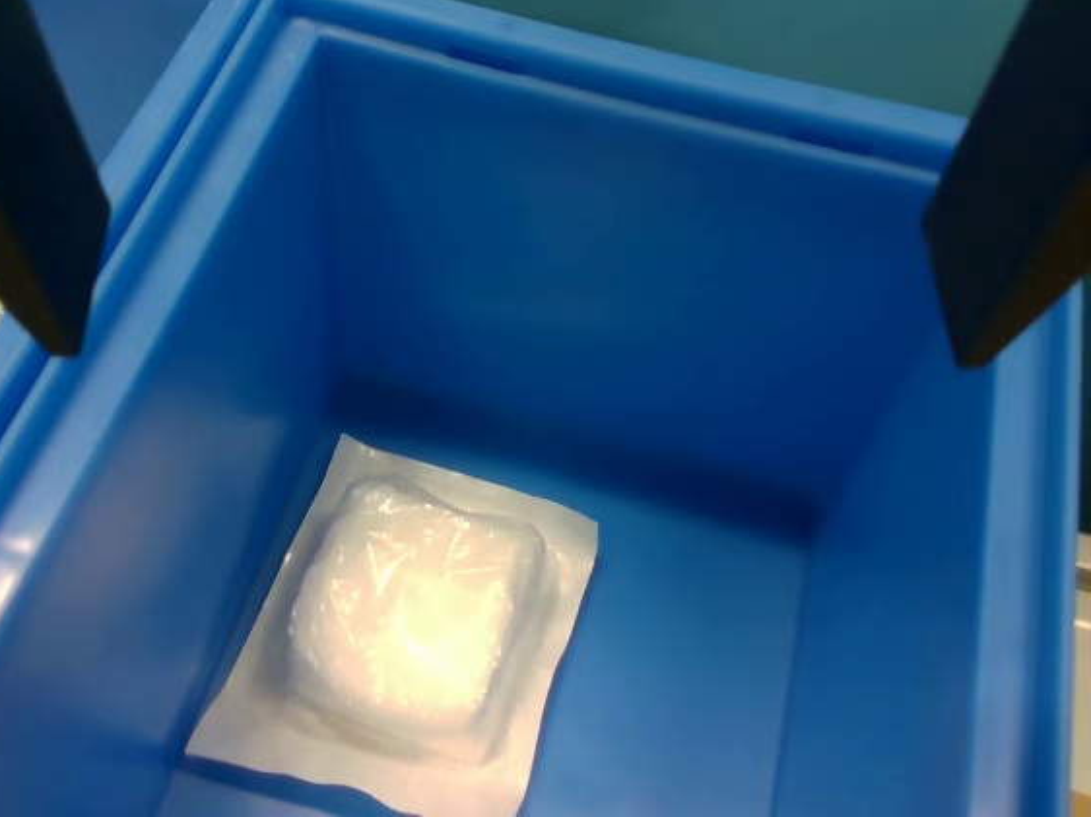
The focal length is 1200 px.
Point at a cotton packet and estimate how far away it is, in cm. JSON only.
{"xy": [395, 670], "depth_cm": 26.2}
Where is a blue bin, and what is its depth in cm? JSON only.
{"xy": [610, 278], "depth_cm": 27.5}
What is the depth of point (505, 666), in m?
0.274
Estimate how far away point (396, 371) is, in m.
0.324
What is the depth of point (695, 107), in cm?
23.4
